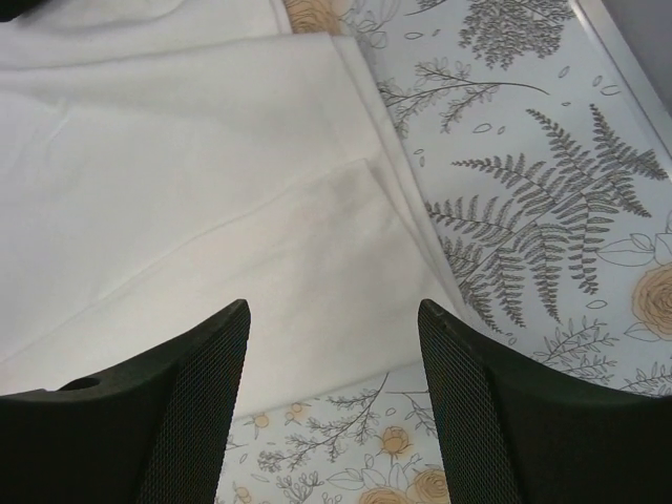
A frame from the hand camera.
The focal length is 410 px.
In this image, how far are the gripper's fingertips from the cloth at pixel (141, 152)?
0.190 metres
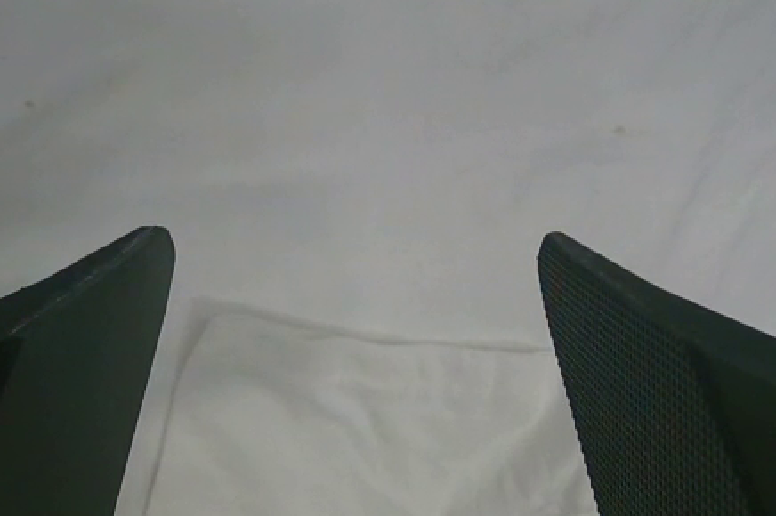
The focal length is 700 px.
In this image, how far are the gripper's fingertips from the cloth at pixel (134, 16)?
0.104 metres
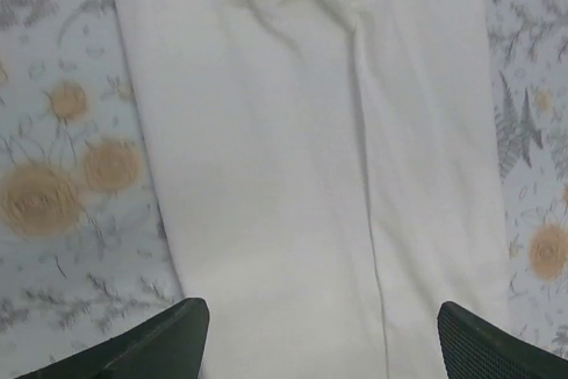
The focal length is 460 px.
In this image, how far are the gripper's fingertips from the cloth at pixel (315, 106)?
0.182 metres
